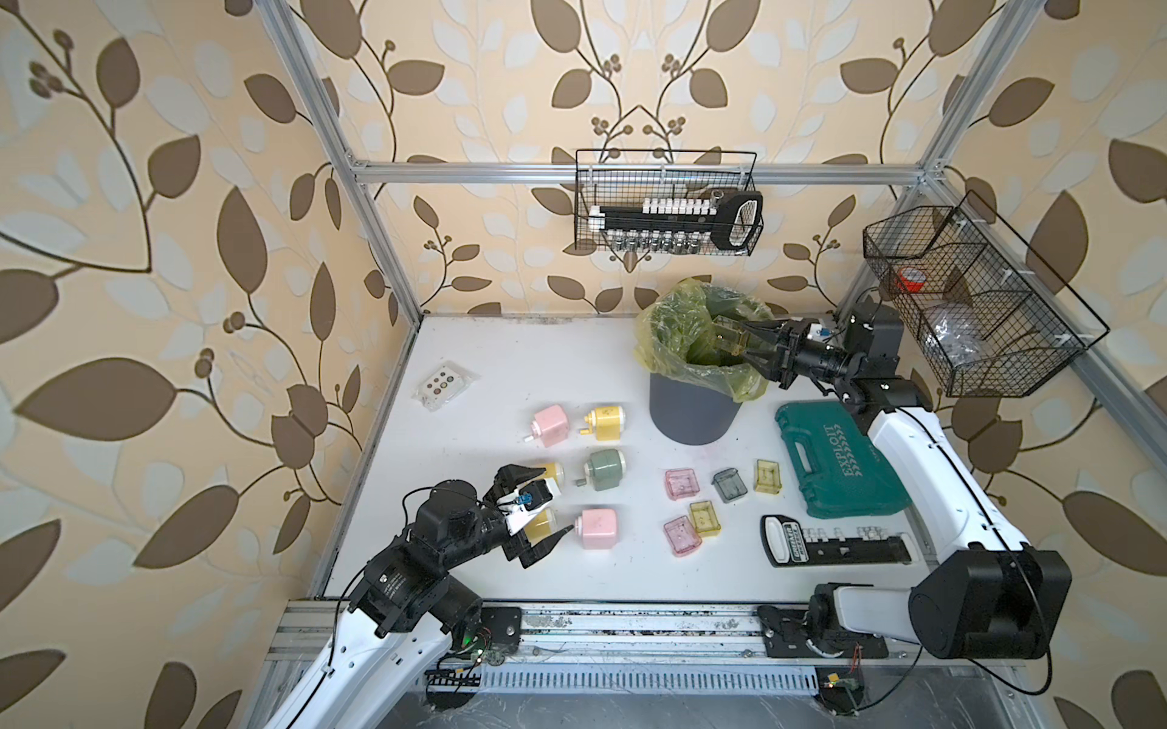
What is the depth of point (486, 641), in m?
0.742
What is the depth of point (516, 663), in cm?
72.7
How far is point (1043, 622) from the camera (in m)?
0.408
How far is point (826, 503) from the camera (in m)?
0.847
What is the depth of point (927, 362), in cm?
73.2
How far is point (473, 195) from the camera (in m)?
0.992
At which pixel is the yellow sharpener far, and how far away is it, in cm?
(605, 423), 94.4 cm
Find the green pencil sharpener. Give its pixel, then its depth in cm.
(604, 468), 86.6 cm
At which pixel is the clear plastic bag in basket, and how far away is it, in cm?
(959, 337), 71.2 cm
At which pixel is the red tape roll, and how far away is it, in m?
(910, 280), 0.819 m
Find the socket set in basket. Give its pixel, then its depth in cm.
(733, 220), 85.0 cm
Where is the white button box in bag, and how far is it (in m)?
(445, 381), 1.051 m
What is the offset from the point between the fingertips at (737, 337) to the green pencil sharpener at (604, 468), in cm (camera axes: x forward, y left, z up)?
11.8, 22.2, -24.8
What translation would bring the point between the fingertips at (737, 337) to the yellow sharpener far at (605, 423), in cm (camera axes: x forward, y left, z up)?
19.7, 22.0, -17.2
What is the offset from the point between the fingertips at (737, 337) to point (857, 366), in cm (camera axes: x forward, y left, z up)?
-14.7, -11.7, -4.6
